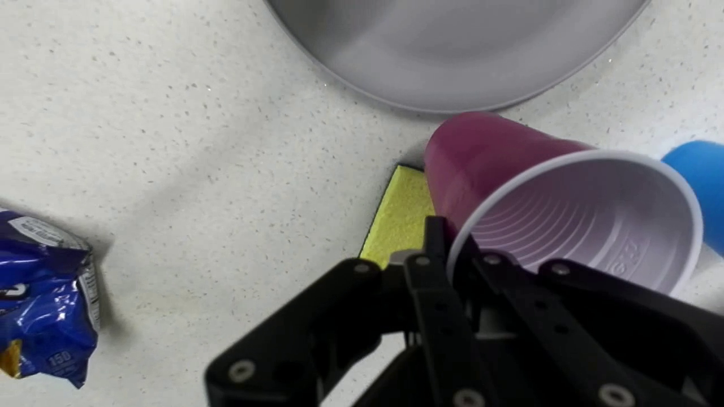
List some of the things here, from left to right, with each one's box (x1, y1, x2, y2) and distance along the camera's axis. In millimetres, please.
blue snack bag: [0, 208, 100, 388], 305 mm
gray plate: [266, 0, 649, 113], 269 mm
yellow sponge: [359, 165, 434, 269], 309 mm

